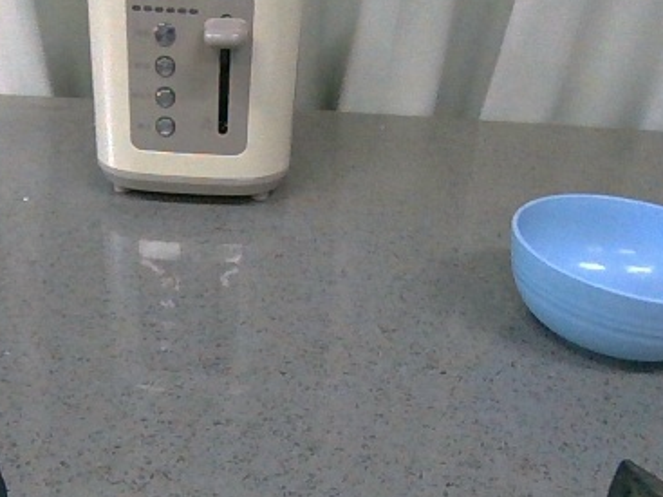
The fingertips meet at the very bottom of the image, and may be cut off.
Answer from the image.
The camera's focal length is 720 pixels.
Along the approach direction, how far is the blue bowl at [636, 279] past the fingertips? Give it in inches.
12.2 in from the fingertips.
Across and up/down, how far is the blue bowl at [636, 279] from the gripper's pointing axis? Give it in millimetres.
It's 234 mm to the right and 117 mm down.
